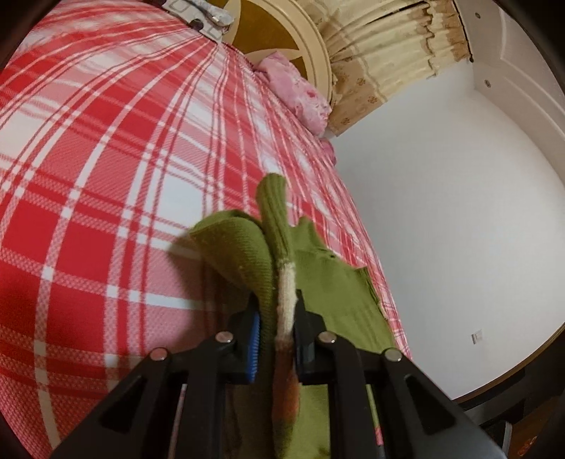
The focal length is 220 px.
Which one's further back, the small green knit sweater at x=328, y=279 or the point at x=209, y=257? Use a full sentence.
Between the small green knit sweater at x=328, y=279 and the point at x=209, y=257, the object deeper in the scene is the small green knit sweater at x=328, y=279.

Looking at this photo, what's the depth of the white wall at x=459, y=212? Use a full sentence.
The distance from the camera to the white wall at x=459, y=212 is 1.168 m.

Is the pink pillow at x=300, y=95 at a shallower depth than the point at x=418, y=260? Return a boolean.
true

How much greater is the camera distance to the point at x=408, y=204 than to the point at x=306, y=373? Use a full sentence.
The point at x=408, y=204 is farther from the camera than the point at x=306, y=373 by 1.408 m.

What distance is the point at x=328, y=150 from the camera at? Use a full sentence.
The camera's distance to the point at x=328, y=150 comes out to 1.645 m.

Checking: how far is the point at x=247, y=90 from my camera right now? Use a full sentence.
The camera's distance to the point at x=247, y=90 comes out to 0.564 m.

